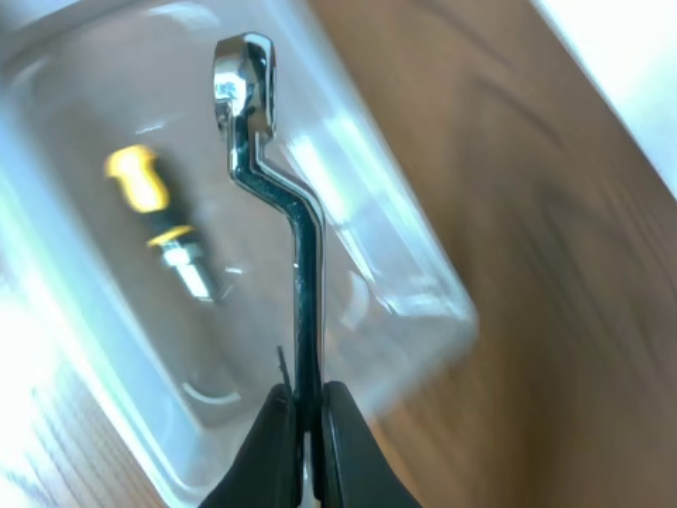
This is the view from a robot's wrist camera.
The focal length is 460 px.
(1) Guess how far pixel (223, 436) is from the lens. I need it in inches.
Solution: 12.1
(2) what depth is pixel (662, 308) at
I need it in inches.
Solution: 16.0
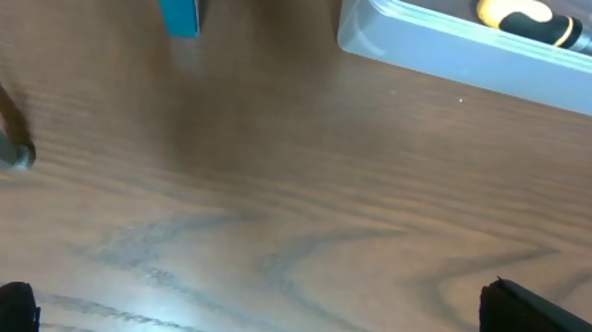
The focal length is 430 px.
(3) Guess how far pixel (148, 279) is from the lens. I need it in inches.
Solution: 10.9
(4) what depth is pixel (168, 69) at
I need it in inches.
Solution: 11.3
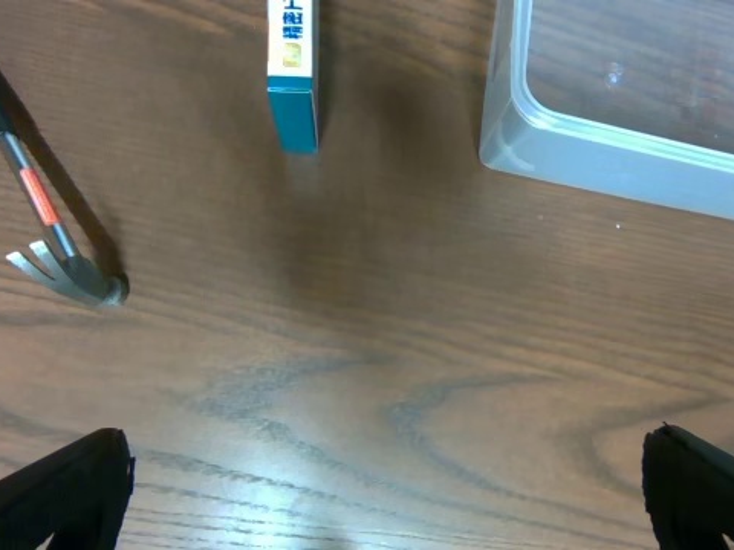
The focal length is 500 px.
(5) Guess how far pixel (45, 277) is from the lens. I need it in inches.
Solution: 9.5
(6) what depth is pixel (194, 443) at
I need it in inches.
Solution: 11.0
